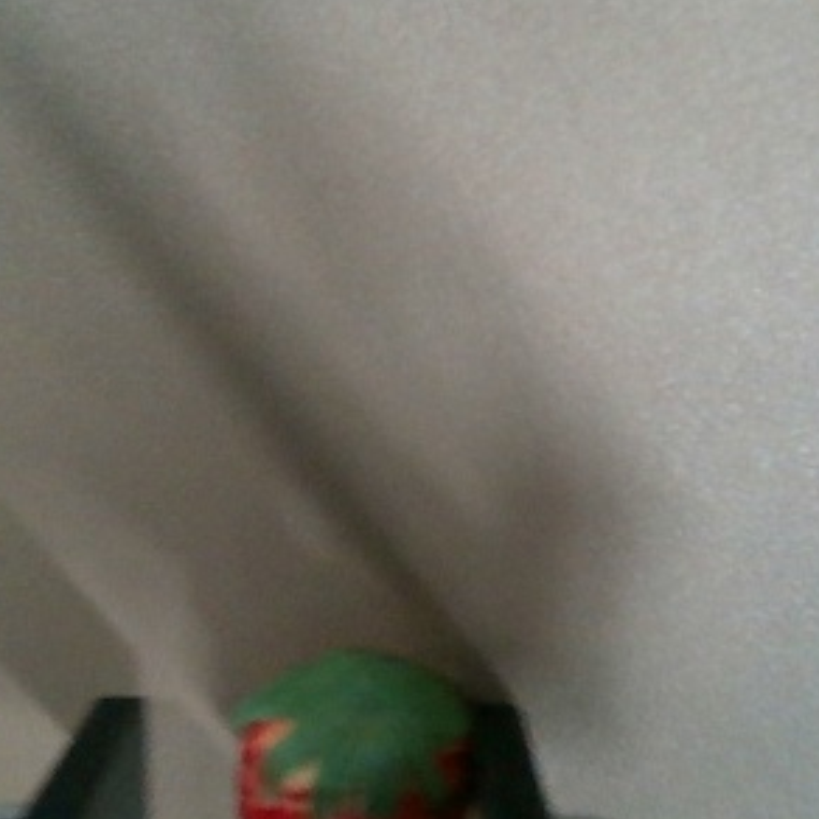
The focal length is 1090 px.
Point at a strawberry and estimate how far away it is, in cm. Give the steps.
Location: (354, 744)
Opposite edges: (237, 781), (469, 781)
Size in the image = 469 − 237 = 232 px
Actual size ≈ 3.0 cm
Depth = focal length × actual size / size in the image = 1090 × 3.0 / 232 = 14.1 cm
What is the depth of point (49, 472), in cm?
15.0
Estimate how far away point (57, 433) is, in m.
0.148
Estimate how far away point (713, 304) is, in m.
0.133
